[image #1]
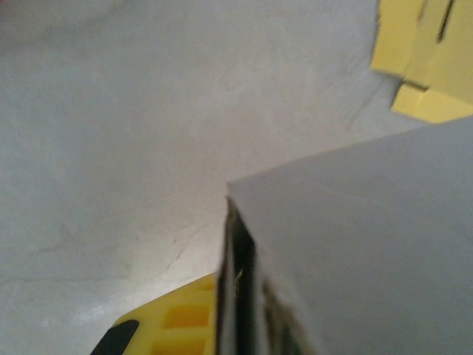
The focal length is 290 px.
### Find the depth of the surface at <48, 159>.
0.160 metres

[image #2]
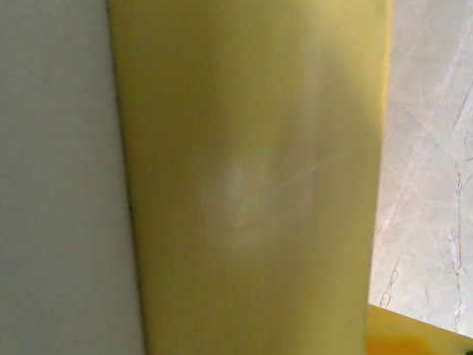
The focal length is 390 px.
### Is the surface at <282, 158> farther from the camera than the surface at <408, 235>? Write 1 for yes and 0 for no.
0

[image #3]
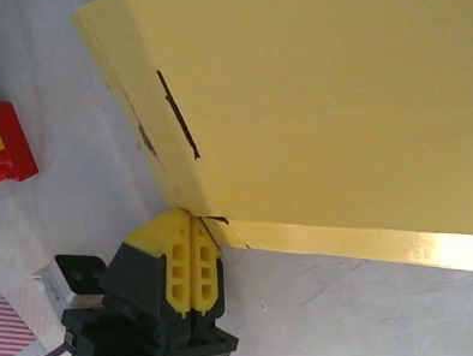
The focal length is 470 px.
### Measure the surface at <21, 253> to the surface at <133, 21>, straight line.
0.399 metres

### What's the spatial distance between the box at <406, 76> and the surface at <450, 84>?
0.016 metres

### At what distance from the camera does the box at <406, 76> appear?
0.174 metres

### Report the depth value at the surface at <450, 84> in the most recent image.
0.166 metres

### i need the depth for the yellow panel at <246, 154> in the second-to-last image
0.048 metres

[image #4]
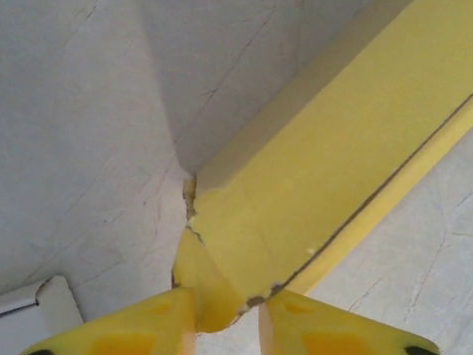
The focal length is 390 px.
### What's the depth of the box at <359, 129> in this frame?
0.095 metres

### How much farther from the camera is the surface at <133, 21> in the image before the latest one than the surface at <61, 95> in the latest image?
0.037 metres

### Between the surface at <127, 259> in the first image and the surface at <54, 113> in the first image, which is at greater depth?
The surface at <127, 259> in the first image

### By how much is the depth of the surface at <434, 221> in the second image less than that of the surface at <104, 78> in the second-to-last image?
0.113 metres

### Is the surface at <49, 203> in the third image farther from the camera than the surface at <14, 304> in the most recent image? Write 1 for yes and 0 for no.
1

